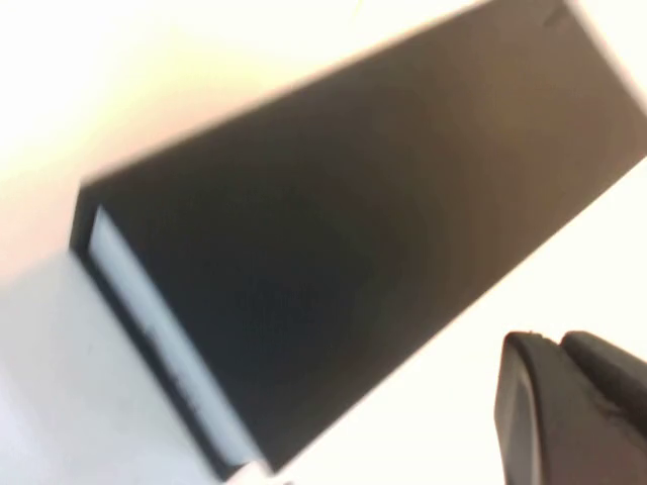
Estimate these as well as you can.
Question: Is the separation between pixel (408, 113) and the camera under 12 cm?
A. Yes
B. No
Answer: B

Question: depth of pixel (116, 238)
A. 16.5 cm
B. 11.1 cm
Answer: B

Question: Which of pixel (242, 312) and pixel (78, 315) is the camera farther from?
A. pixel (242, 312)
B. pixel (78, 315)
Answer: B

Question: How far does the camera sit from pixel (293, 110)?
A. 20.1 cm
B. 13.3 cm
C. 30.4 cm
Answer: B

